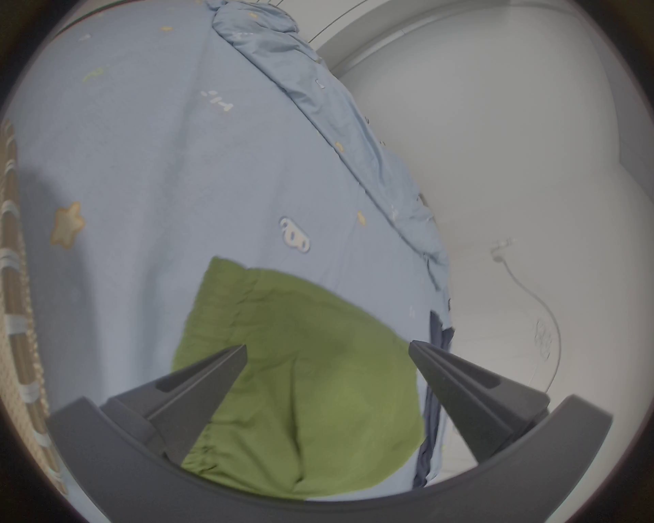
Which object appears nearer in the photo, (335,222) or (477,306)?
(335,222)

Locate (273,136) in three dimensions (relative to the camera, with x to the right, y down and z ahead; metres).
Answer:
(-0.082, -0.189, 0.226)

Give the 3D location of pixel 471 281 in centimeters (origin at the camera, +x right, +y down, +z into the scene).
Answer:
(97.1, 13.6, 97.0)

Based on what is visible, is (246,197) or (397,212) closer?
(246,197)

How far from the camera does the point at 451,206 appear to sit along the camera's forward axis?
1392 mm

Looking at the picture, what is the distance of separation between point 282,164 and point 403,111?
4.300 ft

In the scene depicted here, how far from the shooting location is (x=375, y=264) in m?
0.355

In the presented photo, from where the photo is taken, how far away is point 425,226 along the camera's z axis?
613 mm

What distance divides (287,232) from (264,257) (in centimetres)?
4.8

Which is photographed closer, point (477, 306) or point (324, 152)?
point (324, 152)

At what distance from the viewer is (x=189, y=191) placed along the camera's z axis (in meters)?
0.129

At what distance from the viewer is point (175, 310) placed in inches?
4.09

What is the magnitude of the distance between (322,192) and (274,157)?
95mm

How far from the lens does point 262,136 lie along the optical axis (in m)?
0.211

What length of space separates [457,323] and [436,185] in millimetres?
1122

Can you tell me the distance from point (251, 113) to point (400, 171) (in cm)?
54.6

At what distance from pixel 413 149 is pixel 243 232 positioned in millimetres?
1488

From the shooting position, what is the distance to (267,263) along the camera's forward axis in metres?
0.176

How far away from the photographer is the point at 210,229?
0.456 ft

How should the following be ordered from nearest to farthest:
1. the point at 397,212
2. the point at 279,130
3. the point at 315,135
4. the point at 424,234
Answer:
the point at 279,130
the point at 315,135
the point at 397,212
the point at 424,234

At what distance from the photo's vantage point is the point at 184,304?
0.110 metres

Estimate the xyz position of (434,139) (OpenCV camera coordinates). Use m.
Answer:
(0.801, -0.905, 1.017)

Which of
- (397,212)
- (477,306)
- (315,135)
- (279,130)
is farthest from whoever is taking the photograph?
(477,306)
